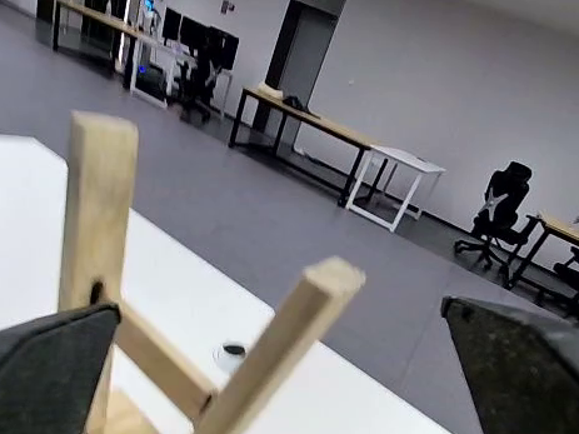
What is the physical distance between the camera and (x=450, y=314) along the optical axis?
9.4 centimetres

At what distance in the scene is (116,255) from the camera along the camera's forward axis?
16.7 cm

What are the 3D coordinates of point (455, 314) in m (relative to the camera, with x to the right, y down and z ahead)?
(0.042, 0.024, 0.092)

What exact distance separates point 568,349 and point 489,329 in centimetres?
1.9

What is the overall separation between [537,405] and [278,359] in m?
0.072

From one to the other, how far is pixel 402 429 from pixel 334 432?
0.083 m

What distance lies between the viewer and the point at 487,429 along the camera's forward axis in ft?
0.247

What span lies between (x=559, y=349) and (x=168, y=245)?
0.539 metres

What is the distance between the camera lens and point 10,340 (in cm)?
6.3

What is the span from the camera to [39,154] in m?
0.658

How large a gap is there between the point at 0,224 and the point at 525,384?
561 mm

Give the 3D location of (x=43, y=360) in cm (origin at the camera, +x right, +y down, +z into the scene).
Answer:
(-4.5, 2.6, 6.8)

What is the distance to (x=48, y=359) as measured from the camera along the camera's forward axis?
0.069m

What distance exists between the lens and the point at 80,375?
0.080 meters

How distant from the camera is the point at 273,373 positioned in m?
0.116

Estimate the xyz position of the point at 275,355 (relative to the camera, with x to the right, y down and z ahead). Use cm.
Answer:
(-0.4, 4.4, 11.5)

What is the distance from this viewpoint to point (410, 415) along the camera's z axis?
39.9 cm
